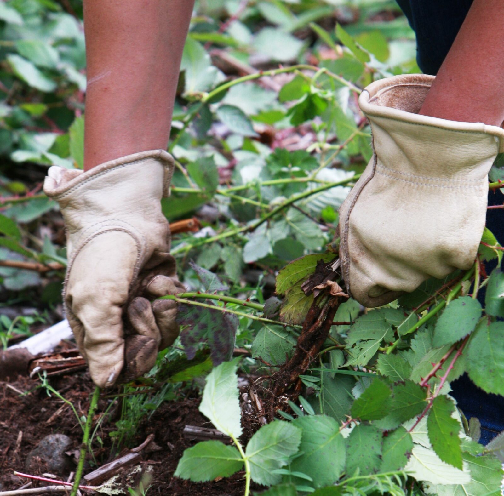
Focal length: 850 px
### The red stem at 441,383: how wide? Reply in plain English.
I'd estimate 3 mm.

### i wonder if the small gray rock is wider than 110 mm
No.

### What's the range from the camera to the red stem at 441,383? Reply in plain English.
Close to 625 mm.

### Tell me the distance from the camera to the small gray rock. Reply in plain English.
It's 741 mm away.

